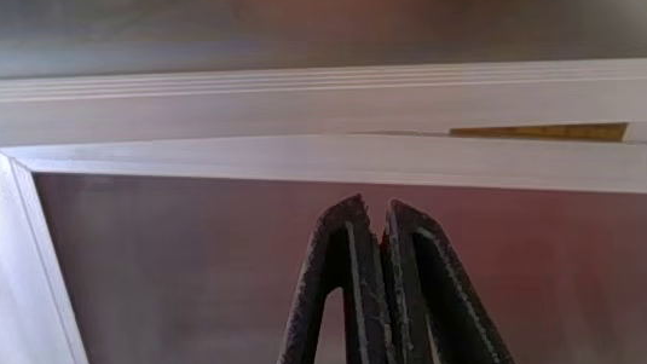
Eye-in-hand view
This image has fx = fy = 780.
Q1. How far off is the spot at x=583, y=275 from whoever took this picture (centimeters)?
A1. 48.2 cm

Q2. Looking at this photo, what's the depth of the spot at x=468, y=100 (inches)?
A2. 15.6 in

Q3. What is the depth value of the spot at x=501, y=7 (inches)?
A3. 14.7 in

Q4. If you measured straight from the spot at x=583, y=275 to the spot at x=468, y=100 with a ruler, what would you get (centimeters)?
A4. 15.7 cm

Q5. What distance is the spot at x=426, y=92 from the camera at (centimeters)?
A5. 39.6 cm

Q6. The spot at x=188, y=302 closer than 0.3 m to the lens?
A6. No

